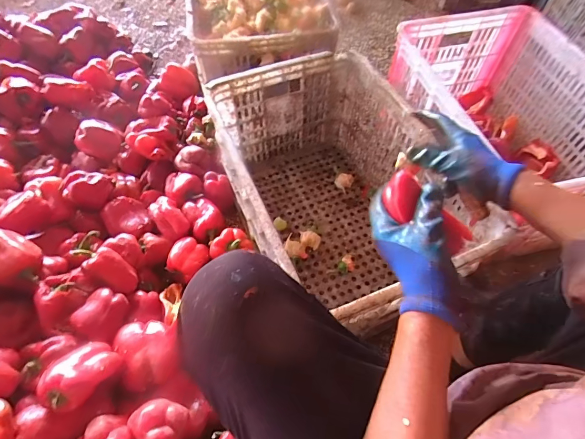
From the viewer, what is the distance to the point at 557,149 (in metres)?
0.816

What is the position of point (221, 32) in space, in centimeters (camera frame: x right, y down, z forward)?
(-16.9, -44.6, 82.9)

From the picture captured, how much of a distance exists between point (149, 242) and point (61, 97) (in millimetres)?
504

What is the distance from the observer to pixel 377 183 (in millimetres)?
832

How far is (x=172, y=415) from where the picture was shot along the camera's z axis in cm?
48.5

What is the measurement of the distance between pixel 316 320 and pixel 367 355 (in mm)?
69

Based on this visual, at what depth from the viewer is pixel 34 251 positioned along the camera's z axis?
0.597 meters

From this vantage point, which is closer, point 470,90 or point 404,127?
point 404,127

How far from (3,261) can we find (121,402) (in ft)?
0.987

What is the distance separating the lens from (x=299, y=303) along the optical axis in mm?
318

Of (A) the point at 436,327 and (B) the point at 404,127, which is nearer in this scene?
(A) the point at 436,327

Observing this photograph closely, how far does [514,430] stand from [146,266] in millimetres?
655

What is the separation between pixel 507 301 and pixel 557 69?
0.571 m

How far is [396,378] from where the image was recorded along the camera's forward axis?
30.1 cm

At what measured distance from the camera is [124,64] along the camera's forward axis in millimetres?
1057

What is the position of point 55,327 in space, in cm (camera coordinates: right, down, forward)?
(-39.9, 18.1, 58.5)

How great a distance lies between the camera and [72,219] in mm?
756

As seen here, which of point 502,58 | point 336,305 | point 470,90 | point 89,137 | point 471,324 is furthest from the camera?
point 470,90

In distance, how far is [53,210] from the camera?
0.725 meters

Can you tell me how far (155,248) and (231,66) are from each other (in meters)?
0.457

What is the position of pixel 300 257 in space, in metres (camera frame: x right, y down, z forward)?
(0.018, 0.083, 0.760)

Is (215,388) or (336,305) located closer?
(215,388)

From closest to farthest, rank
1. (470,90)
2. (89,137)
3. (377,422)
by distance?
1. (377,422)
2. (89,137)
3. (470,90)
